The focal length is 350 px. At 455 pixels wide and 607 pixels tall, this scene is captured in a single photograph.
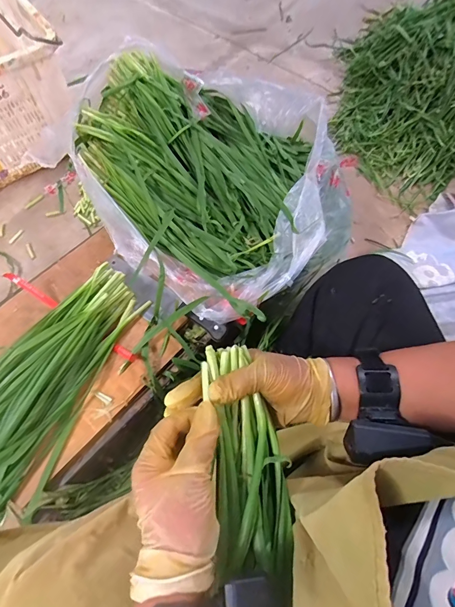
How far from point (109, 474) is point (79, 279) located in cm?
38.0

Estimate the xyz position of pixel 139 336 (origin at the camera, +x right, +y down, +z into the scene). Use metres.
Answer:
(-0.156, 0.059, 0.617)

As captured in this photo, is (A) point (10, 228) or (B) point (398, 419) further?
(A) point (10, 228)

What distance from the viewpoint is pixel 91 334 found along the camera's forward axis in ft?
1.917

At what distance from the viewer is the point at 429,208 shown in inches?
43.68

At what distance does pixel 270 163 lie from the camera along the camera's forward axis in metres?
0.739

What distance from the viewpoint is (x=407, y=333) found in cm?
43.4

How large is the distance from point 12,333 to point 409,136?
139.7 cm

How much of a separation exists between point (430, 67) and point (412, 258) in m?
0.796

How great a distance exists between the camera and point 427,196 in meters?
1.155

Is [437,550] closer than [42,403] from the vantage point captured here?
Yes

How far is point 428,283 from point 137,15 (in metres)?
1.703

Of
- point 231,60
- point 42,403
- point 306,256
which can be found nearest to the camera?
point 42,403

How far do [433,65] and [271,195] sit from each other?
1125 millimetres

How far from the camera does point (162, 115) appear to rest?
677 mm

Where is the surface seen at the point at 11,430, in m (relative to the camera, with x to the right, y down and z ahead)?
(-0.319, 0.188, 0.510)

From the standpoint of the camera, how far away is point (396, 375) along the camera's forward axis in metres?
0.328

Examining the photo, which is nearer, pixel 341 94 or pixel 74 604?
pixel 74 604

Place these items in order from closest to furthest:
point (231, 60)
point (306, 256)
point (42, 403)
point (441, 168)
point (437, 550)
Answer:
point (437, 550) → point (42, 403) → point (306, 256) → point (441, 168) → point (231, 60)

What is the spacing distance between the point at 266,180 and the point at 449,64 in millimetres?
1127

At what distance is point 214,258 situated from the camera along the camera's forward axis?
0.648 m

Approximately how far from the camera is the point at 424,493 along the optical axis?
8.75 inches

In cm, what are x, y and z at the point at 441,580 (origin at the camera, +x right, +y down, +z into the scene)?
(12.2, 15.8, 19.8)
